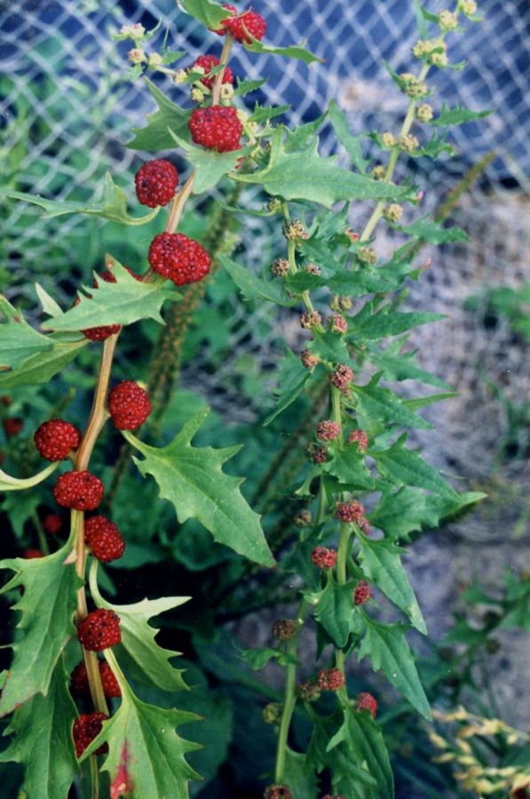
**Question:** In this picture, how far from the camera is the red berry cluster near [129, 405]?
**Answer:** It's about 28.8 centimeters away.

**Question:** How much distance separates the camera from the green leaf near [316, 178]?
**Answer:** 28.3 centimeters from the camera.

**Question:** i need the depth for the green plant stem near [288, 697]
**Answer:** Looks like 33.0 centimeters.

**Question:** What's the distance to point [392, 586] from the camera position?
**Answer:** That's 30.8 centimeters.

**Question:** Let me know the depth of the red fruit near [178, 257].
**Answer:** Close to 28.5 centimeters.

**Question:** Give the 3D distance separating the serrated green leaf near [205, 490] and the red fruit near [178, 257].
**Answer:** Estimated: 5.0 centimeters.

